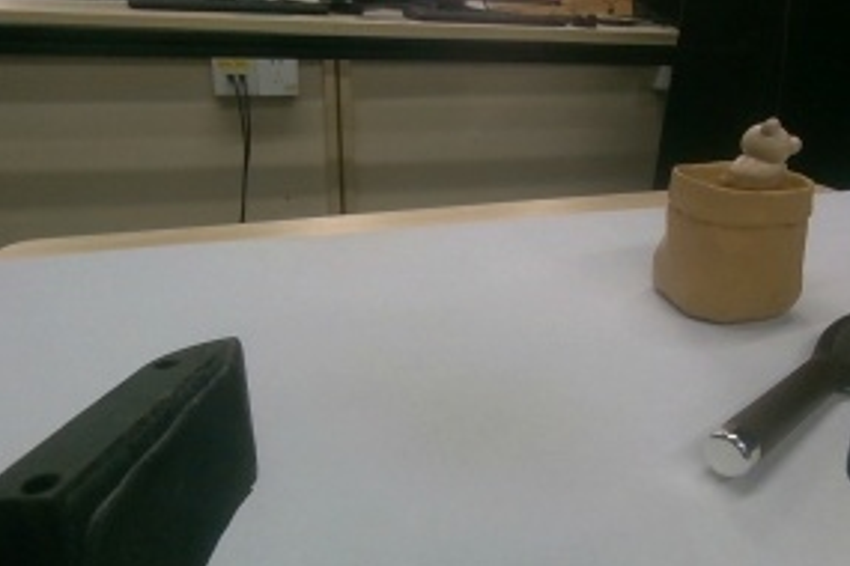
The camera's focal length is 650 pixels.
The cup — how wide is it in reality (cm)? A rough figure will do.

about 8 cm

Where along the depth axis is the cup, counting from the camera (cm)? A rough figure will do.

about 34 cm

